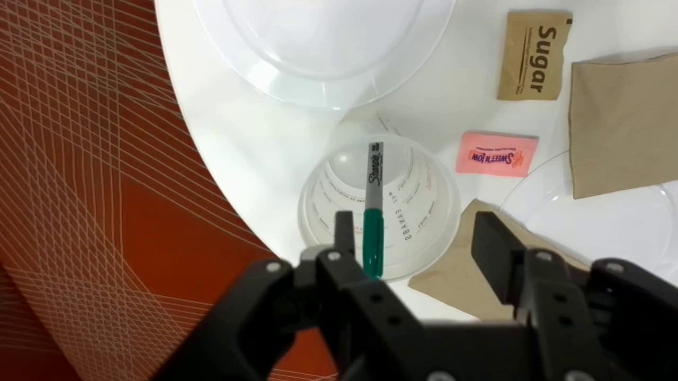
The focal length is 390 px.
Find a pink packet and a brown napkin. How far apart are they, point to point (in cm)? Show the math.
Pink packet: pixel (495, 155), depth ≈ 32.2 cm
Brown napkin: pixel (625, 93), depth ≈ 29.7 cm
Offset across the image ≈ 9.9 cm
Depth offset = 32.2 − 29.7 = 2.5 cm
Total distance = √(offset across the image² + depth offset²) = √(9.9² + 2.5²) = 10.2 cm
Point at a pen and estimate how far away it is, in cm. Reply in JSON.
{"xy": [373, 218], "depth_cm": 24.6}
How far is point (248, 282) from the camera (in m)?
0.109
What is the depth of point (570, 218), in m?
0.345
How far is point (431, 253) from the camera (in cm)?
24.2
